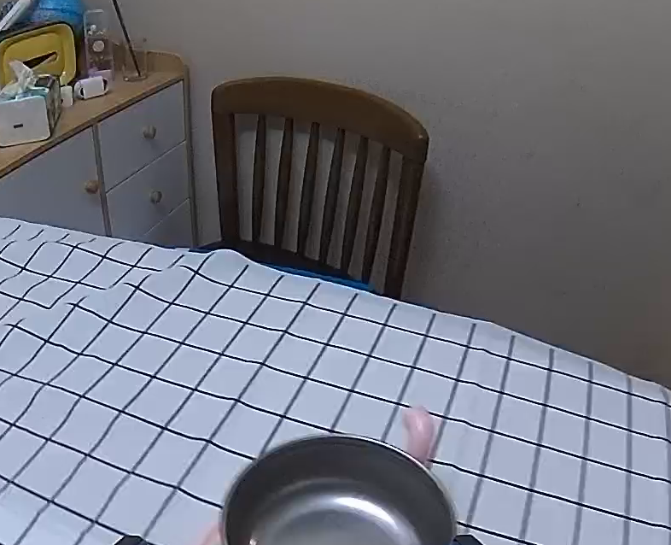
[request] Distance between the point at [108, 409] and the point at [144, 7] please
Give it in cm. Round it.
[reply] 98
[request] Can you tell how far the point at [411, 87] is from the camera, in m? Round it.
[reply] 1.10
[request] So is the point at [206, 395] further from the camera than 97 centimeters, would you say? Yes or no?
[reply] no
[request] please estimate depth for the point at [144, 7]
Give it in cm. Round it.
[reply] 117
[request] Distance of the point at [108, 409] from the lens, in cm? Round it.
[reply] 45
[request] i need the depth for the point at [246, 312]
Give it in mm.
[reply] 569
